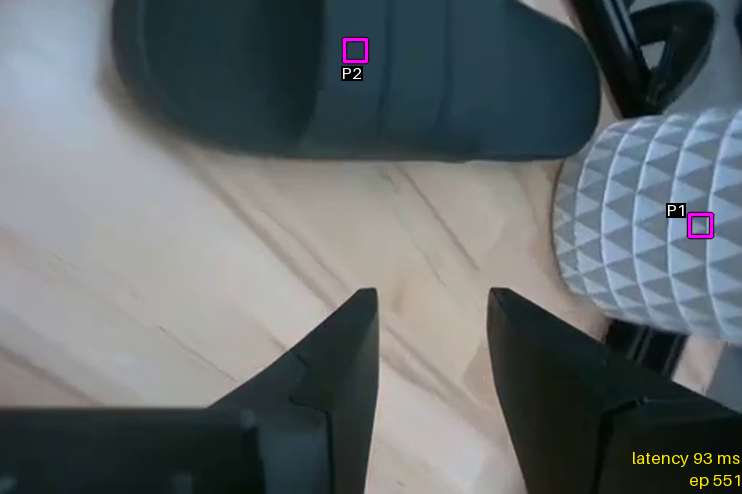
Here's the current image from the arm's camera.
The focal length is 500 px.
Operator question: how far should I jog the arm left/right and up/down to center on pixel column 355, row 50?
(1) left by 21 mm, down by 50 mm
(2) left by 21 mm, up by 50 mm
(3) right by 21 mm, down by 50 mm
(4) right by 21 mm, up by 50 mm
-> 2
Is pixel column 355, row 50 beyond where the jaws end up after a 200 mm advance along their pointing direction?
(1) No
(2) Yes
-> 1
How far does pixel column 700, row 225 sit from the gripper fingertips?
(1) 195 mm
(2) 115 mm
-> 1
